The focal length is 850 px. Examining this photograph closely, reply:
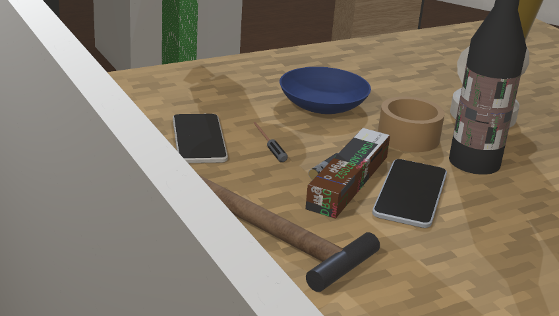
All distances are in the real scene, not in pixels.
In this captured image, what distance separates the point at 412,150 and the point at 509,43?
22.4 cm

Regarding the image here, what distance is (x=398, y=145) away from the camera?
1.277 m

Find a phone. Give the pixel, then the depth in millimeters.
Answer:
(410,193), 1150 millimeters

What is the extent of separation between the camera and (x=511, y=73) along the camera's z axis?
45.57 inches

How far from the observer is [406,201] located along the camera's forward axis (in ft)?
3.716

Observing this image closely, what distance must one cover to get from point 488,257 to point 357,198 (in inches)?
7.68

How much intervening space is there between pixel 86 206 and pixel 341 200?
674 millimetres

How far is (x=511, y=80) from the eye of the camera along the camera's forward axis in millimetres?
1164

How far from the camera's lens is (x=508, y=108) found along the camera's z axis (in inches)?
46.74

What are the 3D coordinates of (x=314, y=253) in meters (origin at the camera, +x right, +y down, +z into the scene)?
(0.041, 0.113, 1.004)

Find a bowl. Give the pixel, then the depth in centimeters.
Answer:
(324, 89), 144.0 centimeters

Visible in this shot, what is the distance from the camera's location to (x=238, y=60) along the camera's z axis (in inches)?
60.94

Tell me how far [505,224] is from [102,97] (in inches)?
31.63

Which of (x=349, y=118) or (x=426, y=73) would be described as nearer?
(x=349, y=118)

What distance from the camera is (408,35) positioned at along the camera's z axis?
1.723 m

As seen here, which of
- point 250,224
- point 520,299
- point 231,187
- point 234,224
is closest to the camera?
point 234,224

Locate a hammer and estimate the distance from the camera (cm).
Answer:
(302, 239), 101.3 cm

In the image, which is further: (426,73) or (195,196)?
(426,73)

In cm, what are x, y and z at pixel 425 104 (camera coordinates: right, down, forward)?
(22.7, -8.3, 132.3)

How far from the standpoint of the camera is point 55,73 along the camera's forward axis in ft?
1.508
